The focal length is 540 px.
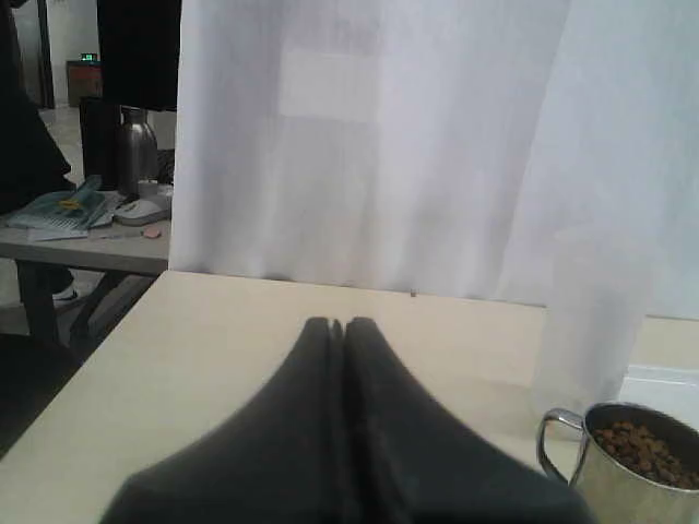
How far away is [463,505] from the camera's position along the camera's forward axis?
5.1cm

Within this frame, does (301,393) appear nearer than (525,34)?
Yes

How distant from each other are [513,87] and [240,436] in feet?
2.034

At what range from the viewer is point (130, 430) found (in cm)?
43.1

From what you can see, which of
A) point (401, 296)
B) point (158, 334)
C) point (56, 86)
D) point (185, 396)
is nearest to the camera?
point (185, 396)

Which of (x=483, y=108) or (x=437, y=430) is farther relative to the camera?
(x=483, y=108)

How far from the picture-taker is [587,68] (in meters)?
0.609

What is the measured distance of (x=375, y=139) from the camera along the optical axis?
0.644 meters

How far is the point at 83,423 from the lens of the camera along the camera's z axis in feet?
1.426

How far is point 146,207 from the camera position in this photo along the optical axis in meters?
0.910

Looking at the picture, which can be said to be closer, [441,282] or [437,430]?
[437,430]

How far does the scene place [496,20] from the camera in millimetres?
595

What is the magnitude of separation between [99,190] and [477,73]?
734 millimetres

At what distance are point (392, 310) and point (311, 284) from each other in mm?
117

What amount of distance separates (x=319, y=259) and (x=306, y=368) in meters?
0.610

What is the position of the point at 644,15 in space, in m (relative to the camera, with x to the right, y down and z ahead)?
(0.322, -0.239, 0.587)

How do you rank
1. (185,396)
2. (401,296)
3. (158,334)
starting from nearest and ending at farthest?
(185,396)
(158,334)
(401,296)

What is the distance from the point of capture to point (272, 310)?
63.3 centimetres

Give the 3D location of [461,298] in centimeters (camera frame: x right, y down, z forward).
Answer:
(15.1, 8.1, 70.9)

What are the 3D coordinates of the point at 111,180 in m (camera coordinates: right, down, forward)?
(-0.444, -0.107, 1.022)

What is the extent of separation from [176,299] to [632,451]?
48.5cm

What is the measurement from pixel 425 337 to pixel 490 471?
0.556 metres

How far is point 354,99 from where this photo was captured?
630mm
